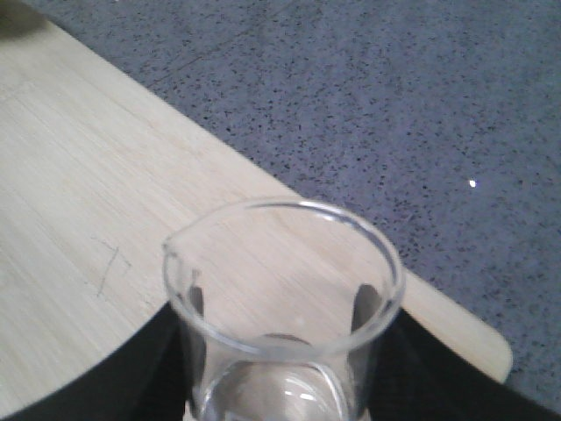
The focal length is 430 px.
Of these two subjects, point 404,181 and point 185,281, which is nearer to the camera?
point 185,281

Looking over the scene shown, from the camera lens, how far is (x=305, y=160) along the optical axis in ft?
0.716

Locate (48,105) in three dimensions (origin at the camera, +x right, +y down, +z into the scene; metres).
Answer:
(-0.113, -0.046, 0.208)

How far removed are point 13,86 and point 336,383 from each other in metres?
0.206

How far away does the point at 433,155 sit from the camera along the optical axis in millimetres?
225

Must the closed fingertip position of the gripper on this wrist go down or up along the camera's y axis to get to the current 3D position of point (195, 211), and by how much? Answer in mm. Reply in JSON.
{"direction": "up", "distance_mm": 28}

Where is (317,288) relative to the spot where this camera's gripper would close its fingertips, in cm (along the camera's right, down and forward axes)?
(1.1, -0.2, 3.1)

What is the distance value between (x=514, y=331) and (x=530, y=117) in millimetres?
137

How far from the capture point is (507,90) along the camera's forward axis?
26.2cm

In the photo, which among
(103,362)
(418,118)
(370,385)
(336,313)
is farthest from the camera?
(418,118)

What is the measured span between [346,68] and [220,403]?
0.210 m

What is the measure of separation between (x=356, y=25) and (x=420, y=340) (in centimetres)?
26.3

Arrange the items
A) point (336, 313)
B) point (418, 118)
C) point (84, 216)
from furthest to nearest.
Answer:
1. point (418, 118)
2. point (84, 216)
3. point (336, 313)

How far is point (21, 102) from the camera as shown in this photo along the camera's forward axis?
0.208m

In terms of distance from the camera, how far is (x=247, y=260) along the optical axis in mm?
153

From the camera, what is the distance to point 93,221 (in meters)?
0.168

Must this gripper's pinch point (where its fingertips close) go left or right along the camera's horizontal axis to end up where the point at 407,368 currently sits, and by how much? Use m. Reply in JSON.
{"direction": "right", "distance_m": 0.022}

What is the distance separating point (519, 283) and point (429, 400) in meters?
0.133

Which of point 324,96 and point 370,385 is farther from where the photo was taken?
point 324,96

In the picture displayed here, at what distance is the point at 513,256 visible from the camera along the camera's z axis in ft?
0.616

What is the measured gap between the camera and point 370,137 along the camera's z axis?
0.758 ft

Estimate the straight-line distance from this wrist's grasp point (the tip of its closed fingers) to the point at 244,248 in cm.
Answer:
4.4

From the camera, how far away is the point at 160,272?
0.155 metres

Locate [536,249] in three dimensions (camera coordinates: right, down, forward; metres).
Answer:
(0.111, 0.021, 0.190)

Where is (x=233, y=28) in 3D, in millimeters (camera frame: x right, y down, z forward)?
(-34, -117, 292)

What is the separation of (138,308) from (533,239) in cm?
16.9

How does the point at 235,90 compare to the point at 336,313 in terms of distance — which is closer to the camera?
the point at 336,313
